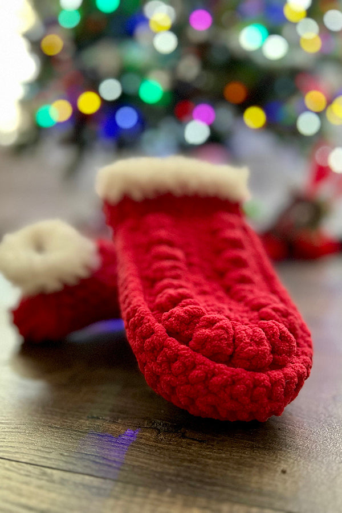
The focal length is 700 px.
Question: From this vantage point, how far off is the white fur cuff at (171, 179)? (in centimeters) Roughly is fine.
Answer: Maybe 51 centimeters.

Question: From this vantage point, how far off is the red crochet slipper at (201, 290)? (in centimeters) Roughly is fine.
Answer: Maybe 46 centimeters.

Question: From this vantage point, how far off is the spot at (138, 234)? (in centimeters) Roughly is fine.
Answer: Maybe 49 centimeters.

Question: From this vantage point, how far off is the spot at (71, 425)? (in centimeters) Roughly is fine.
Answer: Maybe 42 centimeters.

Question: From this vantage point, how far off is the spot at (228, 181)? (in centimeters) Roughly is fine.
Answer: Maybe 52 centimeters.

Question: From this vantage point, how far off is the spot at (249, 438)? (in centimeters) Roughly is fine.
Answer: Maybe 41 centimeters.

